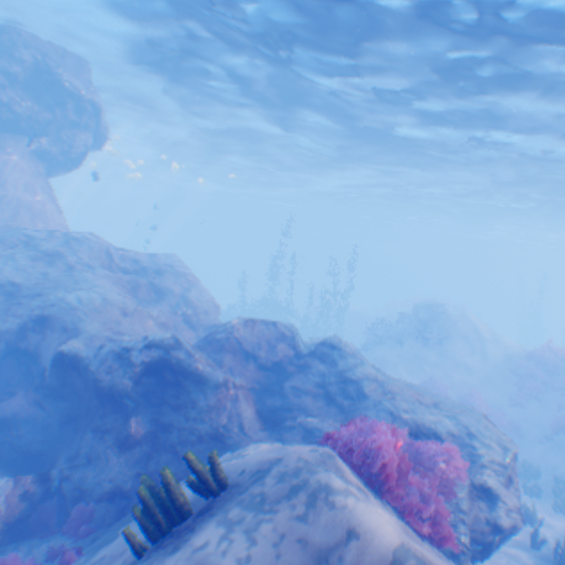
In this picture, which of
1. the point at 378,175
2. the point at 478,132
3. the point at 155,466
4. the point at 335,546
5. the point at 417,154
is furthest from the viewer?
the point at 378,175

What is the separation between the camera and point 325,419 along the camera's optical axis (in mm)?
11027

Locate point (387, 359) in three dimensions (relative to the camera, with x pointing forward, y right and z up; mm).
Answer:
(28089, 5374, -3680)

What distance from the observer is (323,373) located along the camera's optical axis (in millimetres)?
12927

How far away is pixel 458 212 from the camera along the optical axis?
5194cm

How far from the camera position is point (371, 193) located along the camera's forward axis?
48825 millimetres

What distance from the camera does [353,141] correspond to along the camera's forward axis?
30.6m

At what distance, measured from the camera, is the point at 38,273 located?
16.8 meters

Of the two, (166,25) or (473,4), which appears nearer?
(473,4)

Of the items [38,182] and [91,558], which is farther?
[38,182]

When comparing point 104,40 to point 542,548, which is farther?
point 104,40

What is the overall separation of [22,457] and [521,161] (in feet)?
84.1

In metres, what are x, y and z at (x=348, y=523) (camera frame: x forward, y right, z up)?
(5.97, 0.72, -2.41)

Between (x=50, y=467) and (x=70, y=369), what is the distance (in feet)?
5.76

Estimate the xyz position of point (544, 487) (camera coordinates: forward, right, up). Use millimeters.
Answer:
(19441, 9254, -7109)

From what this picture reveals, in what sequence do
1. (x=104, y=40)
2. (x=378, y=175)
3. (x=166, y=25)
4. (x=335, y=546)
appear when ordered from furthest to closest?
(x=378, y=175)
(x=104, y=40)
(x=166, y=25)
(x=335, y=546)

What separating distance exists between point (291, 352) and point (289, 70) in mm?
12055

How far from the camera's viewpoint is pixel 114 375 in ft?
36.2

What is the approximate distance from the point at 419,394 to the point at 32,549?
25.2 ft

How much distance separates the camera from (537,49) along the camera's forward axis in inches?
589

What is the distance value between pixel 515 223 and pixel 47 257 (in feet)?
152

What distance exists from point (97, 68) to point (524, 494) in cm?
2403

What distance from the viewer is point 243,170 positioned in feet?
158
